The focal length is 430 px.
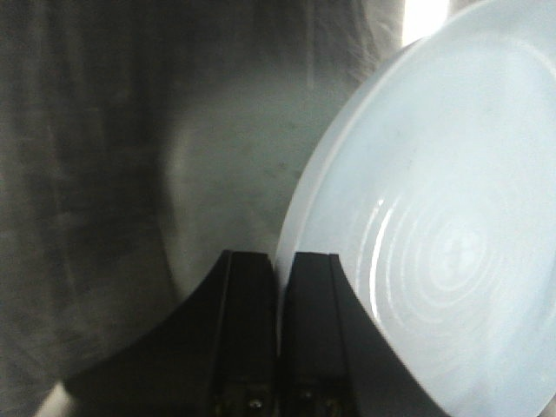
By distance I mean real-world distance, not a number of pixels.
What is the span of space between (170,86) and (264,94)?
0.041 m

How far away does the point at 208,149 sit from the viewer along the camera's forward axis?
17.9 centimetres

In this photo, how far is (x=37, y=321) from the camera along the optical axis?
0.156 m

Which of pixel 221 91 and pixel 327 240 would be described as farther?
pixel 221 91

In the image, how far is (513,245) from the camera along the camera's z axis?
0.546 feet

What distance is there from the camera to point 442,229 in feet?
0.498

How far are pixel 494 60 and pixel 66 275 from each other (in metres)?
0.166

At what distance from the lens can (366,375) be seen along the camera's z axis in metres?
0.071

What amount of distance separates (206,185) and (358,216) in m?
0.070

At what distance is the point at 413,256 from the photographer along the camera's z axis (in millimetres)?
149

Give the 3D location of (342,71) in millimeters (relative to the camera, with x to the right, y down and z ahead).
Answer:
(36, -57, 206)

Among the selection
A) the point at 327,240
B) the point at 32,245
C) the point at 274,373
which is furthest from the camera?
the point at 32,245

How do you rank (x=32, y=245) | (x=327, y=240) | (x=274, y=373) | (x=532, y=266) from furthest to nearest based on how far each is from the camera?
(x=532, y=266) > (x=32, y=245) > (x=327, y=240) > (x=274, y=373)

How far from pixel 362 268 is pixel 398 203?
25 mm

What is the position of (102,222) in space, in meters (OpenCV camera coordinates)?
(-0.063, 0.013, 0.164)

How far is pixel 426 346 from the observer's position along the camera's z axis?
0.156 meters

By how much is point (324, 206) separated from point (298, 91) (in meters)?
0.086

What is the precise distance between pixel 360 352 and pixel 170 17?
0.144 meters

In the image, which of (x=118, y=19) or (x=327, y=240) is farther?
(x=118, y=19)

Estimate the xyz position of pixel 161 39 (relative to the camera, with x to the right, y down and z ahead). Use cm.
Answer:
(-4.2, -5.9, 16.8)

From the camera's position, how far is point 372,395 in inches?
2.61

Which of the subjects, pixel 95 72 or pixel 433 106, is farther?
pixel 95 72

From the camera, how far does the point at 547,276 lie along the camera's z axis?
17.9 centimetres
